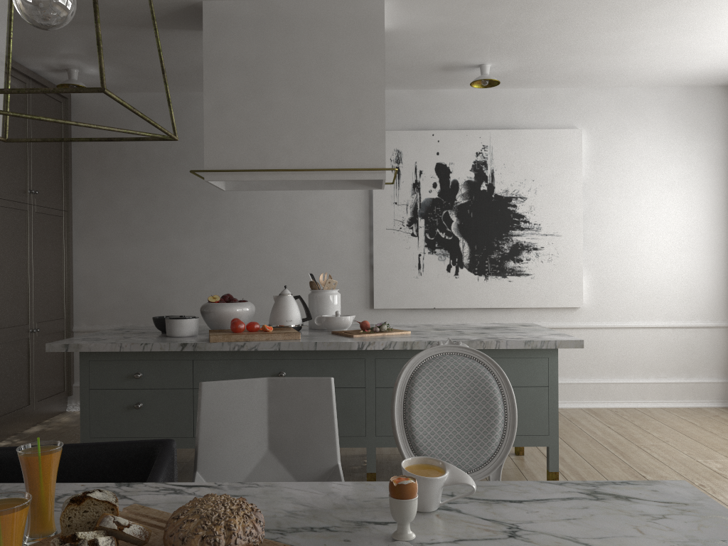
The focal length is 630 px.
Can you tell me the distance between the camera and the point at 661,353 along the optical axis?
4.69 meters

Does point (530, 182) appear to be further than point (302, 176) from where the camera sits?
Yes

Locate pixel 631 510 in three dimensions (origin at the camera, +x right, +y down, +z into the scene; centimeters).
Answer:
(50, 45, 119)

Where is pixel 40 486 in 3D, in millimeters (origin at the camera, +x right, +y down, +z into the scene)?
(-532, 351, 1035)

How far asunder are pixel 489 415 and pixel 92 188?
12.9 ft

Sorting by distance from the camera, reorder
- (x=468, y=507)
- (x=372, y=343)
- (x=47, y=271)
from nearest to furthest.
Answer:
(x=468, y=507) < (x=372, y=343) < (x=47, y=271)

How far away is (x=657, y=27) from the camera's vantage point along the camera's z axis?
3512mm

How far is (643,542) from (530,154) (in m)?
3.91

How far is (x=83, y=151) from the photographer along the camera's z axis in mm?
4724

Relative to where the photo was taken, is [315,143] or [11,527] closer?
[11,527]

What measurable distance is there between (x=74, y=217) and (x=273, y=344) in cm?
275

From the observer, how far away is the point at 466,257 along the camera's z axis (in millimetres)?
4660

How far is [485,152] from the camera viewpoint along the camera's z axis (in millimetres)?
4655

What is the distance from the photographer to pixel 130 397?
2.86m

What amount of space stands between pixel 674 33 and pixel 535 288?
189cm

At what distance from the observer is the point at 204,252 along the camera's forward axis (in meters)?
4.72

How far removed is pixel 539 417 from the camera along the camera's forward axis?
2842 millimetres

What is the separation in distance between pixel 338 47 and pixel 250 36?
436 mm

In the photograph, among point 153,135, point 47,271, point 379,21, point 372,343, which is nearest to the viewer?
point 153,135

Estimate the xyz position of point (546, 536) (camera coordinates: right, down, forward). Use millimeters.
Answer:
(310, 448, 1072)

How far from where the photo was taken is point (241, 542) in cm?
92

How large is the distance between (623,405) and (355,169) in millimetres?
2927

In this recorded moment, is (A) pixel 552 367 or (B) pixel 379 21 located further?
(B) pixel 379 21
